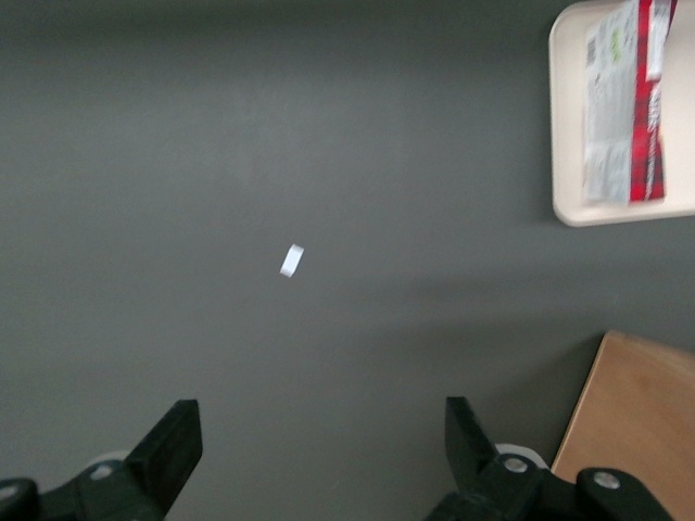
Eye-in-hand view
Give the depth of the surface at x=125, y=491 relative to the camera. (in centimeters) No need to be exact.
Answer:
The surface at x=125, y=491 sits about 9 centimeters away.
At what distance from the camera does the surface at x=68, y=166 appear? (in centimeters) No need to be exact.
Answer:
It's about 57 centimeters away.
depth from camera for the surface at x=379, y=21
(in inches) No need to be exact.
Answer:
I'd say 21 inches.
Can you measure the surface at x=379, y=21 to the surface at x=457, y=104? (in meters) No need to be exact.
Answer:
0.14 meters or so.
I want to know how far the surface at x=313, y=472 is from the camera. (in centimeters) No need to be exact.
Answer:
Maybe 65 centimeters.
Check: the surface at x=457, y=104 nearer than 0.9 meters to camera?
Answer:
yes
